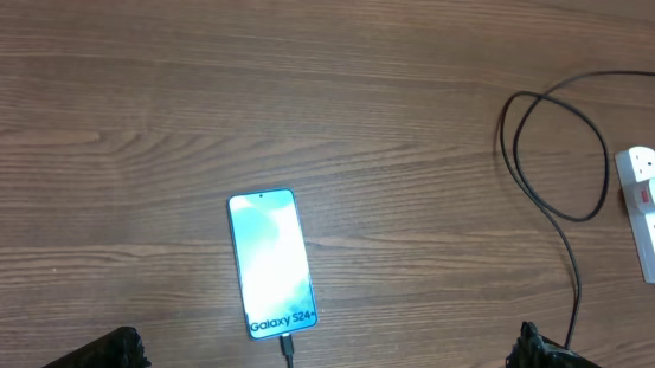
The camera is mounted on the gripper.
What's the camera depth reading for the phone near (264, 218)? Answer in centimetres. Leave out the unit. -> 42.9
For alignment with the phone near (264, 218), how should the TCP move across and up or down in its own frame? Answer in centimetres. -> left 7.6, down 12.2
